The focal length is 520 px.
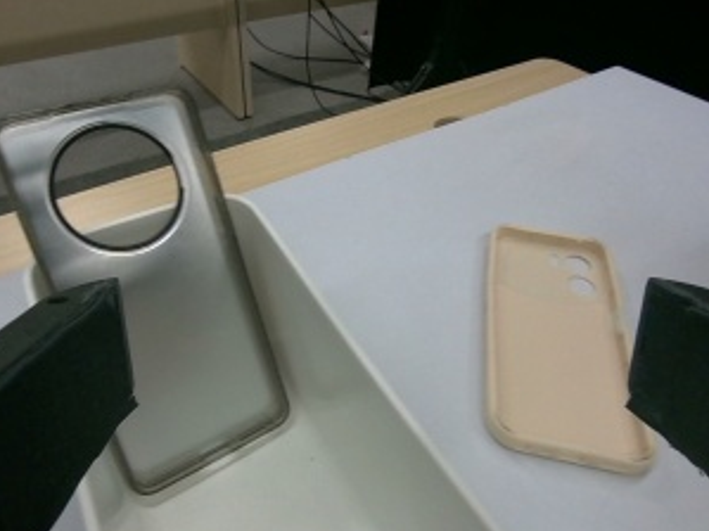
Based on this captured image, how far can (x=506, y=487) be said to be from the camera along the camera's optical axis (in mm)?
246

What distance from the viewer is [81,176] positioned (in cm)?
149.6

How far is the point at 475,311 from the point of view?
12.76 inches

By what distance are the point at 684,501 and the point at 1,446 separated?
28.7cm

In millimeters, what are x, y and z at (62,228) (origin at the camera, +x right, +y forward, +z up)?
(-115, 198, 15)

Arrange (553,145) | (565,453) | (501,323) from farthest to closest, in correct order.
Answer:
1. (553,145)
2. (501,323)
3. (565,453)

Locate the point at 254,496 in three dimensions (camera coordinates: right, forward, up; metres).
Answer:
(-0.045, 0.231, -0.104)

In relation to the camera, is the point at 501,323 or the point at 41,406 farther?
the point at 501,323

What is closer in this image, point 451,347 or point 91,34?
point 451,347

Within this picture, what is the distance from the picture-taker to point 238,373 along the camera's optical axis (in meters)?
0.24

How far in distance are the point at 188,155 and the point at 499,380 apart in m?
0.20

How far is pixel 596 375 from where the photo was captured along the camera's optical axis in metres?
0.29

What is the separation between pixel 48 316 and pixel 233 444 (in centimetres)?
18.9

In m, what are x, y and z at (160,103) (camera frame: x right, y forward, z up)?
(-0.082, 0.214, 0.069)

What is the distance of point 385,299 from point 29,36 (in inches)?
56.61

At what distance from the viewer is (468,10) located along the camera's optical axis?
4.511 ft

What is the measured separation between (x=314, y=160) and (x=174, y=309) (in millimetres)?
279

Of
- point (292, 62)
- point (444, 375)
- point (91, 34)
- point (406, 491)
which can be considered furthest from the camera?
point (292, 62)

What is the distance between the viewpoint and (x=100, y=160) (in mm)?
1568

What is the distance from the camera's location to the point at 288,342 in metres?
0.24

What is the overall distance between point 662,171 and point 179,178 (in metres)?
0.42

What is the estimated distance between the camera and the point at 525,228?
1.217 ft

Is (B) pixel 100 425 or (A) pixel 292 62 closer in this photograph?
(B) pixel 100 425
